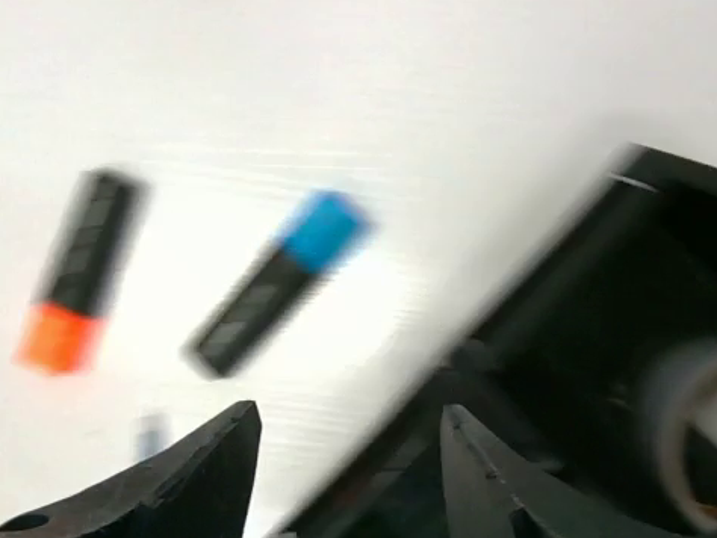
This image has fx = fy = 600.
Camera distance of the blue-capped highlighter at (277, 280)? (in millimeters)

279 mm

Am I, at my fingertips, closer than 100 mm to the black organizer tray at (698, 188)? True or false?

False

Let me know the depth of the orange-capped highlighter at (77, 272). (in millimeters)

294 mm

